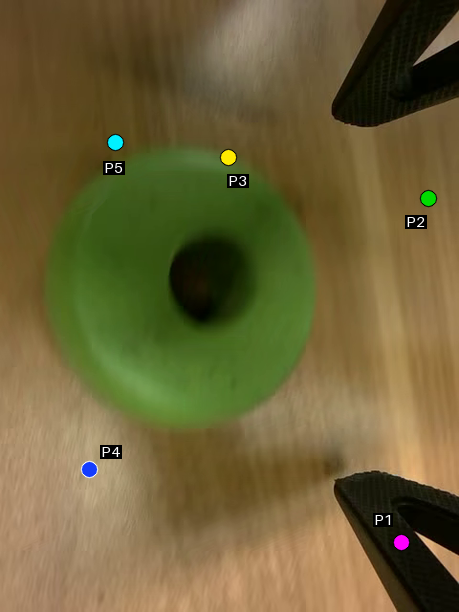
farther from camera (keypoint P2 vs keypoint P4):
keypoint P2
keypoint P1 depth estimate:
60 mm
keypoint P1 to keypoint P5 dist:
92 mm
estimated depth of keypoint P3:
93 mm
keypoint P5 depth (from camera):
79 mm
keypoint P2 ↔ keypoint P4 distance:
136 mm
